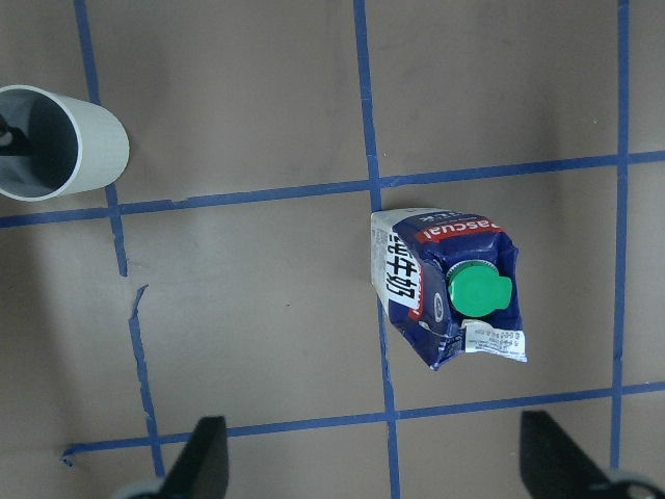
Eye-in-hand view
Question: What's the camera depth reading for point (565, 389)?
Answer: 19.7 inches

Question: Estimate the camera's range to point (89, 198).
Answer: 17.6 inches

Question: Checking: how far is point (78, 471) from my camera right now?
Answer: 19.8 inches

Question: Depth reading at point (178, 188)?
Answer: 17.6 inches

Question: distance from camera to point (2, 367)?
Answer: 18.8 inches

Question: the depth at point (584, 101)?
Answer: 17.4 inches

